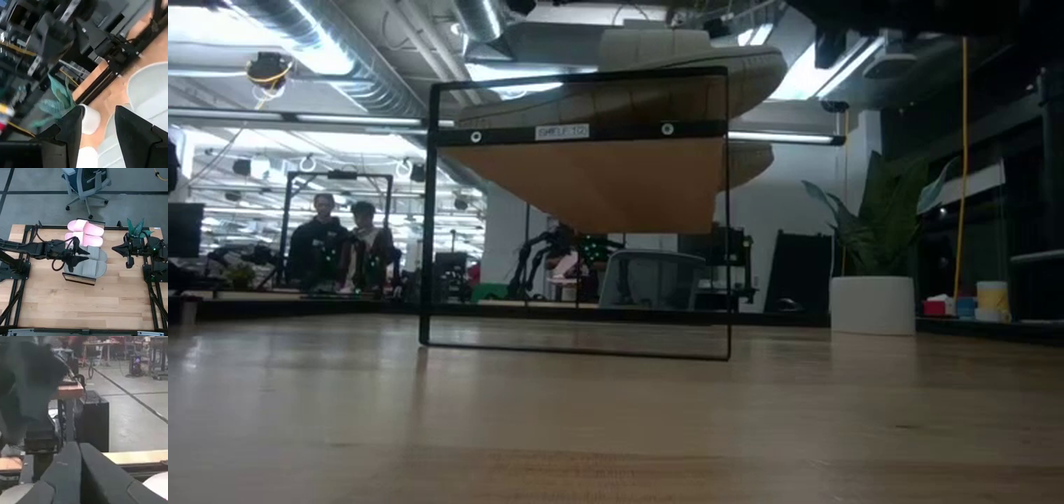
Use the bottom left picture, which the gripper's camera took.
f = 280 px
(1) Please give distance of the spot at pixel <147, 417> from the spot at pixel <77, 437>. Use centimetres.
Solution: 150.7
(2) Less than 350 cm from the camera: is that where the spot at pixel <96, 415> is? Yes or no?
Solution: Yes.
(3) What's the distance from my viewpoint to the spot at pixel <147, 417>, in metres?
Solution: 3.821
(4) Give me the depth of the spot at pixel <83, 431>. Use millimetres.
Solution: 2603
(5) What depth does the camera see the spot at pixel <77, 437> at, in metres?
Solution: 2.610
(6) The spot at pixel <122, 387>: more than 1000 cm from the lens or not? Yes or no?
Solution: No.
